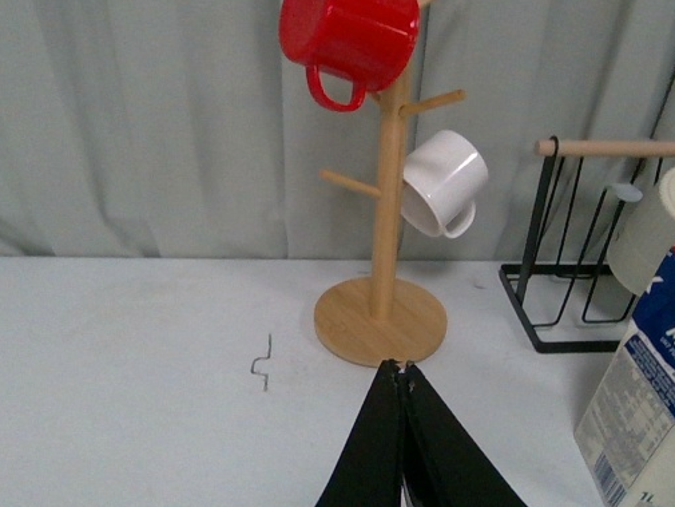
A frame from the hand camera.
The surface at column 596, row 27 closer than 0.8 meters to the lens? (yes/no)
Yes
How far is the surface at column 563, row 356 from me, looking through this camera (meters)?
0.480 meters
Which sits further from the lens, the surface at column 223, row 506 or the surface at column 3, row 335?
The surface at column 3, row 335
